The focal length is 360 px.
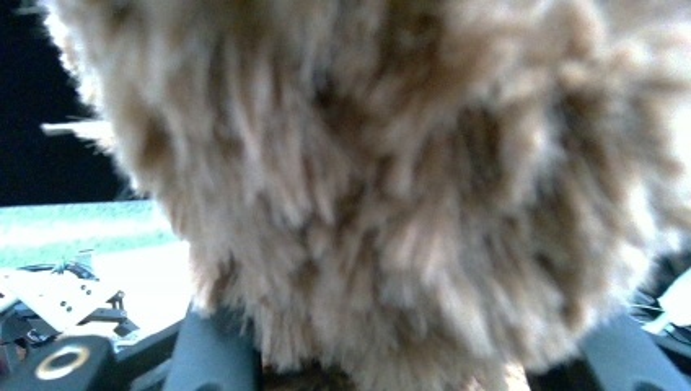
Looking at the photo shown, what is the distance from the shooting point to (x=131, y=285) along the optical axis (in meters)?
0.48

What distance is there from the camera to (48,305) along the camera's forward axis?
0.32 meters

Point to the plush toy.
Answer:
[407,187]

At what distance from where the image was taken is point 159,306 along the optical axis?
46.6 cm

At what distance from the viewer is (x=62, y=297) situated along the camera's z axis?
0.32 metres

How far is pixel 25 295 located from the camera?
1.029 feet

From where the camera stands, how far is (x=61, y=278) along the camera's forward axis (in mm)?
334

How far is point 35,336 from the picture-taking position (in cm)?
30.6

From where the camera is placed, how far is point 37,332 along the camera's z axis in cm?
30.7
